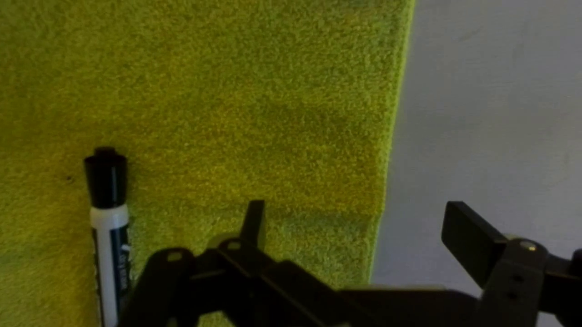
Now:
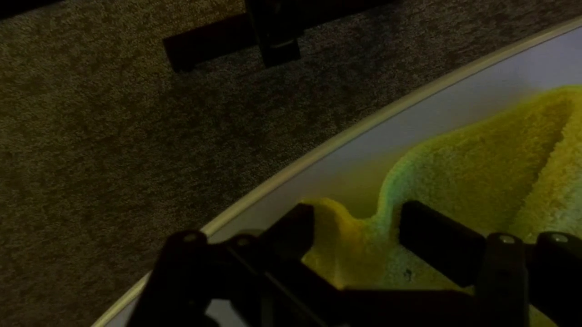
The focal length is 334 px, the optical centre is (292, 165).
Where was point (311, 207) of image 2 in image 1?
moved
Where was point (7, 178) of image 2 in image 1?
out of view
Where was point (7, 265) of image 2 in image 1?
out of view
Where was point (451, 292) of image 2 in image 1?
on the gripper
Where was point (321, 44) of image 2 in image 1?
out of view
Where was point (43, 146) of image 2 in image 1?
out of view
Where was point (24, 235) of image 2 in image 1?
out of view
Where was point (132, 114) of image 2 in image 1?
out of view
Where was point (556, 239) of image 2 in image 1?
on the gripper
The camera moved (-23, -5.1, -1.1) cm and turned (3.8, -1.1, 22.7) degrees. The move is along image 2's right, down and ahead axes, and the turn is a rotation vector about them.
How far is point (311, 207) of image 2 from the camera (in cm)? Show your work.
In image 1: it moved, so can't triangulate
Estimated depth ≈ 15.2 cm
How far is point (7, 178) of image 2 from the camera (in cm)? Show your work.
In image 1: out of view, so can't triangulate
Estimated depth ≈ 87.2 cm
